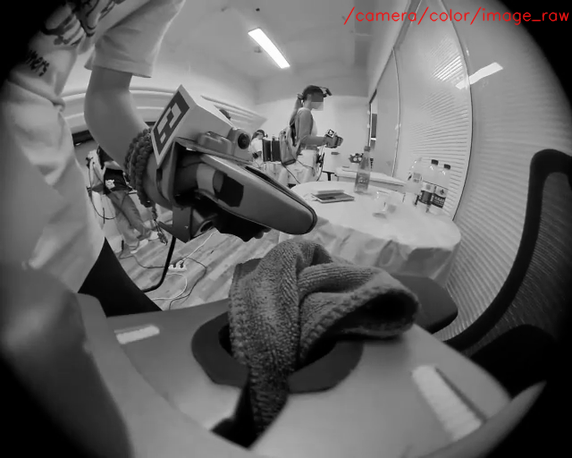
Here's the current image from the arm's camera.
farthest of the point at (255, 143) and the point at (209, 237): The point at (255, 143).
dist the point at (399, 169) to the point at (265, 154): 2.32 m.
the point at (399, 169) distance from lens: 1.01 m.
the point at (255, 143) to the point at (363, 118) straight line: 2.41 m.
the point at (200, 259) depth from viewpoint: 1.14 m.
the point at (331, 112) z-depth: 2.41 m.
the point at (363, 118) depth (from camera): 2.19 m.
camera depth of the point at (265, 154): 2.53 m.
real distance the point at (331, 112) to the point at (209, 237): 3.46 m.
